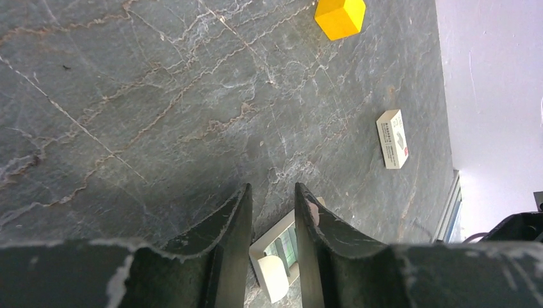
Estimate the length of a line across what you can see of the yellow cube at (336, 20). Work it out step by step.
Physical size ≈ 3.3 cm
Endpoints: (316, 20), (362, 20)
Apparent size = 362 - 316 = 46 px
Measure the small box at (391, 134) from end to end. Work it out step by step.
Physical size ≈ 6.0 cm
Endpoints: (387, 111), (398, 168)
Apparent size = √((398 - 387)² + (168 - 111)²) = 58 px
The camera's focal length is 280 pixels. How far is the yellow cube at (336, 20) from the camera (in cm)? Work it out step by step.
Distance = focal length × physical size / apparent size = 280 × 3.3 / 46 = 20.1 cm
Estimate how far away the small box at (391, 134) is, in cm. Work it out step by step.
Distance = focal length × physical size / apparent size = 280 × 6.0 / 58 = 29.0 cm
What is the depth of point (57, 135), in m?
0.092
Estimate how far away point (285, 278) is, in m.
0.150
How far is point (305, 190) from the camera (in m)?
0.131
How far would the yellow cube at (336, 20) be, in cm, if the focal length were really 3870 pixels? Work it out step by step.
Distance = focal length × physical size / apparent size = 3870 × 3.3 / 46 = 277.6 cm
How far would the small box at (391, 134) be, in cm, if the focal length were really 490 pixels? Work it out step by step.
Distance = focal length × physical size / apparent size = 490 × 6.0 / 58 = 50.7 cm
